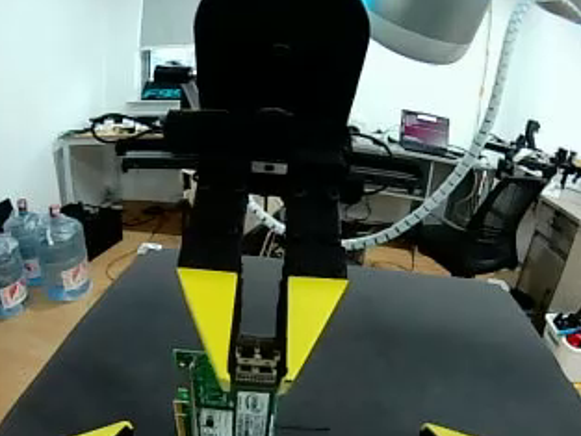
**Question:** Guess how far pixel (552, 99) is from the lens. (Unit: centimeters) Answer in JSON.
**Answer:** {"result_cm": 257.1}

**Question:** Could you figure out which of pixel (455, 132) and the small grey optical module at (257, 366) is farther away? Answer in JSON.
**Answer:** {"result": "pixel (455, 132)"}

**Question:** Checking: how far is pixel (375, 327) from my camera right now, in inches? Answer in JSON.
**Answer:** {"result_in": 20.1}

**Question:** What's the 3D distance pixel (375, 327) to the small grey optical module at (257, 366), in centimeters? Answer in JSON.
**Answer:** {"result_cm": 40.0}

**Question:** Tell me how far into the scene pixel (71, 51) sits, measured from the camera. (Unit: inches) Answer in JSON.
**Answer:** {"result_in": 94.0}

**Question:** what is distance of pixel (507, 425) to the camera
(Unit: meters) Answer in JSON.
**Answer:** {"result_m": 0.340}

